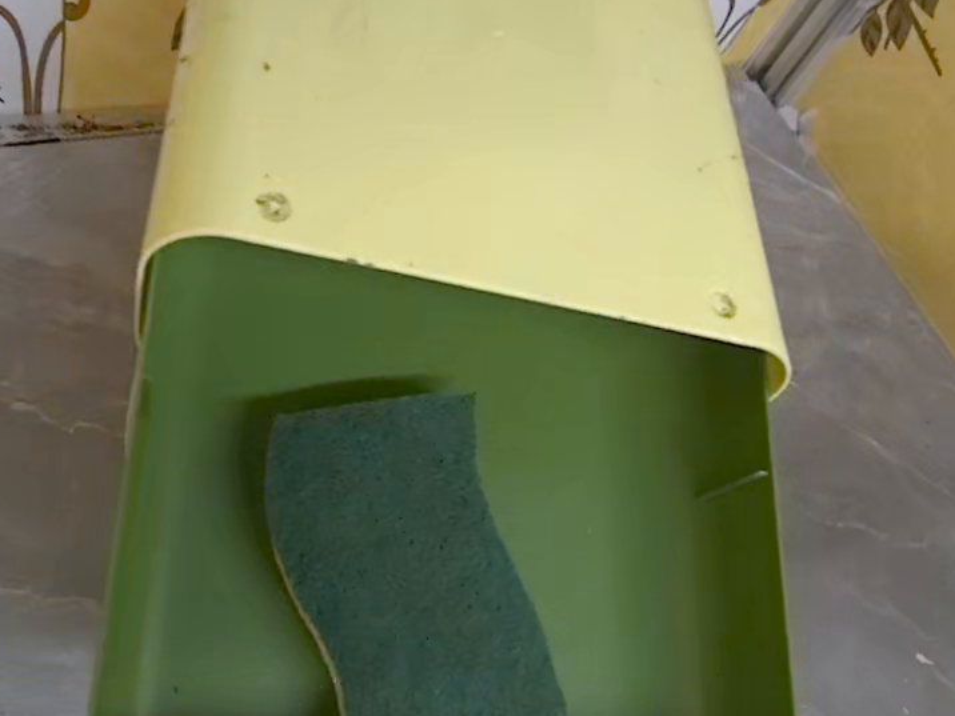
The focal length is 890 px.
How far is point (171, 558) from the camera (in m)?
0.26
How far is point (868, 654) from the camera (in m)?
0.50
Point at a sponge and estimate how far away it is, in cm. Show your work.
Location: (399, 572)
Edge pixels: (308, 624), (517, 570)
Size in pixels = √((517 − 308)² + (624 − 570)²) = 216 px
Actual size ≈ 6.5 cm
Depth = focal length × actual size / size in pixels = 890 × 6.5 / 216 = 26.8 cm
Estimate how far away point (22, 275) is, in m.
0.47
